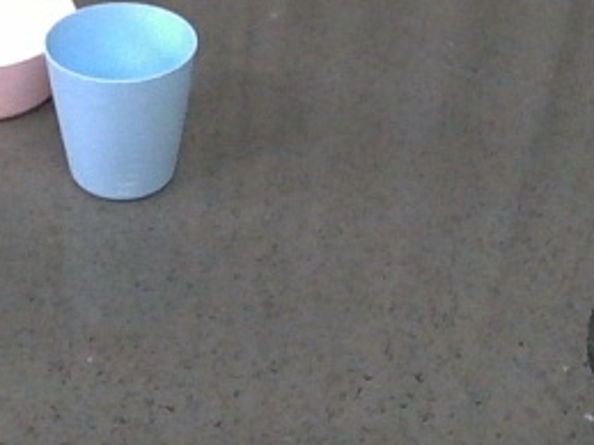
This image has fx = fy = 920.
I want to know how far the point at column 436, row 443 is from the camera.
A) 59.8 cm
B) 38.5 cm
Answer:
B
I want to know how far the point at column 464, row 108 is from the camera.
A) 57.6 cm
B) 31.0 cm
Answer:
A
I want to know how far the point at column 269, row 372 is from the camera.
A) 24.3 cm
B) 40.1 cm
Answer:
B
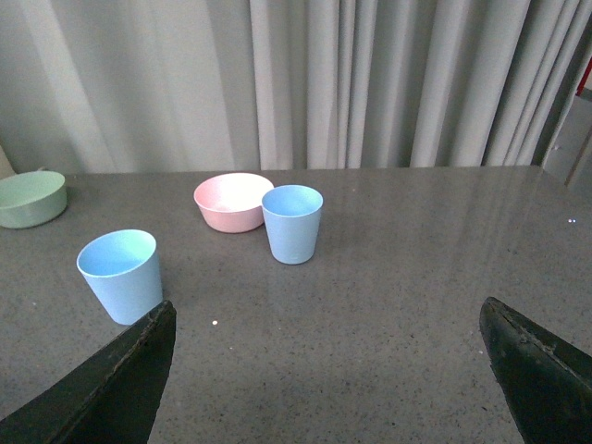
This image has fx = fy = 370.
I want to know how far the point at column 115, row 142 is from the camera.
A) 109.9 cm
B) 70.2 cm
Answer:
B
I want to know how far the point at column 311, row 301 is from the camera.
A) 25.3 cm
B) 42.7 cm
Answer:
B
I want to know how far the point at column 545, row 201 is from the camera.
A) 61.6 cm
B) 140.2 cm
C) 92.9 cm
Answer:
A
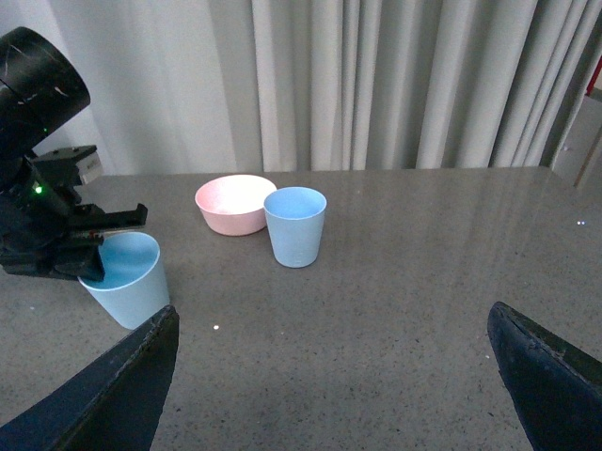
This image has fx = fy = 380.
I want to know how far the point at column 8, row 304 is from the camera.
A) 16.2 cm
B) 26.5 cm
C) 43.1 cm
Answer:
C
I want to know how far the point at column 261, row 405 is from the camera.
A) 32.5 cm
B) 60.2 cm
C) 17.5 cm
D) 9.5 cm
Answer:
A
I want to know how far the point at column 374, row 159 is from the camera.
A) 73.5 cm
B) 106.4 cm
Answer:
A
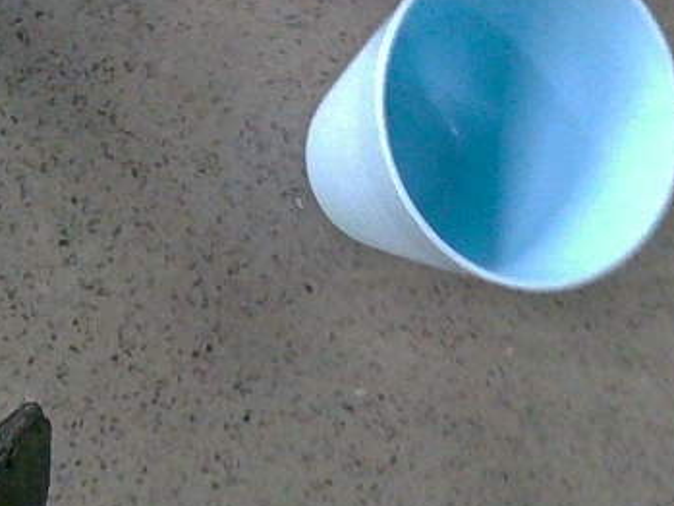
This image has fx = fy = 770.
I want to know how far the point at column 350, row 49 is from the camera.
A) 24.3 cm
B) 37.8 cm
Answer:
A
I want to know how far the point at column 379, row 165 is from the camera.
A) 16.0 cm
B) 6.6 cm
C) 10.3 cm
D) 25.0 cm
Answer:
A
I want to know how far the point at column 37, row 418 is from the camera.
A) 9.4 cm
B) 87.0 cm
C) 19.7 cm
D) 41.4 cm
Answer:
A
